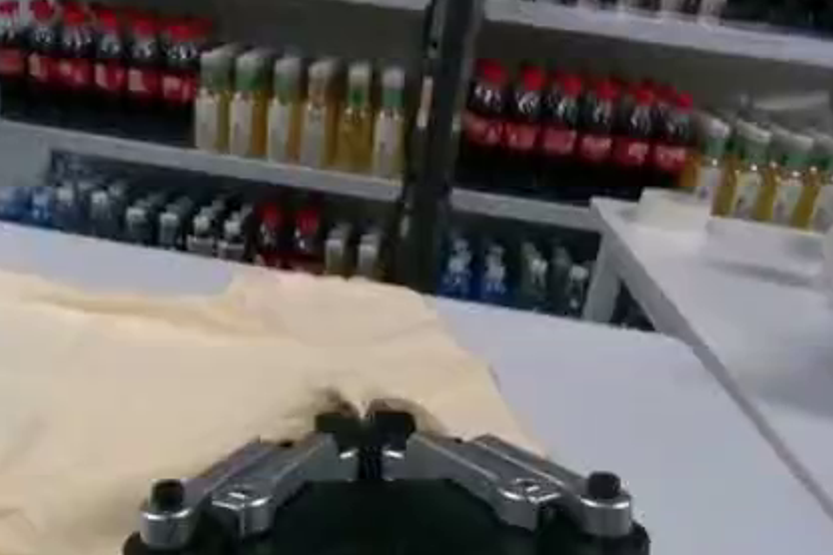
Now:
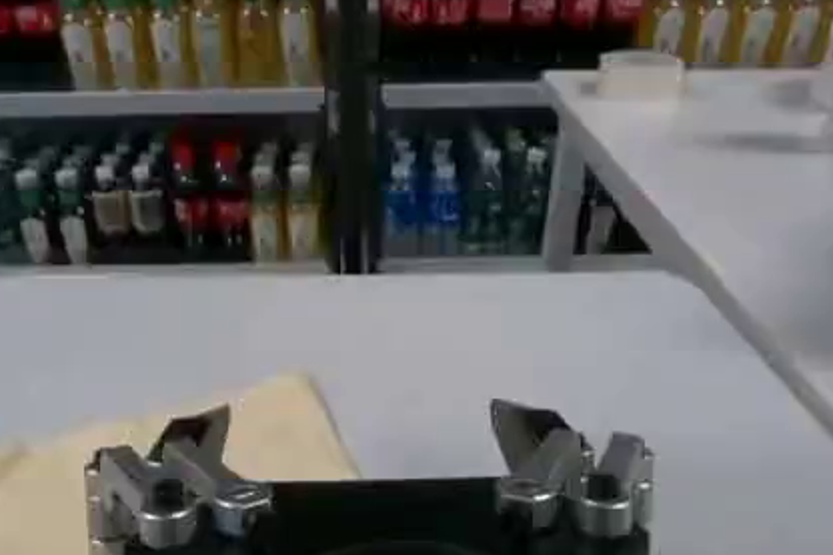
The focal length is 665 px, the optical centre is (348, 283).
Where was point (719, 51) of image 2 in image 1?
[752, 208]
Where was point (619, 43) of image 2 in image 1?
[661, 184]
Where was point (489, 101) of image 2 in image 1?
[542, 217]
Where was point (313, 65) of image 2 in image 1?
[396, 162]
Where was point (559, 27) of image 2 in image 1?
[612, 164]
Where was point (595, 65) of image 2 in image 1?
[637, 198]
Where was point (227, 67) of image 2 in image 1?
[324, 152]
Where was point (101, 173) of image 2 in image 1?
[198, 221]
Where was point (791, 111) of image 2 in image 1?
[801, 258]
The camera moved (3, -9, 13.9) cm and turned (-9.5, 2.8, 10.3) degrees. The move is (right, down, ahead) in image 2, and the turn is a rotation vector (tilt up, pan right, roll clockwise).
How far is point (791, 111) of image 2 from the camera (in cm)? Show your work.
In image 1: (801, 258)
Lens distortion: small
With the camera's turn undone = (801, 258) rotated by (9.5, -2.8, -10.3) degrees = (746, 70)
Parallax in x = 746 - 791 = -45 px
Pixels from centre = 746 - 348 = 398 px
Depth = (focal length * move right - pixels from centre * move ahead) / parallax = (665 * 3 - 398 * 13.9) / (-45) = (1995 - 5532.2) / (-45) = -3537.2 / (-45) = 78.6 cm
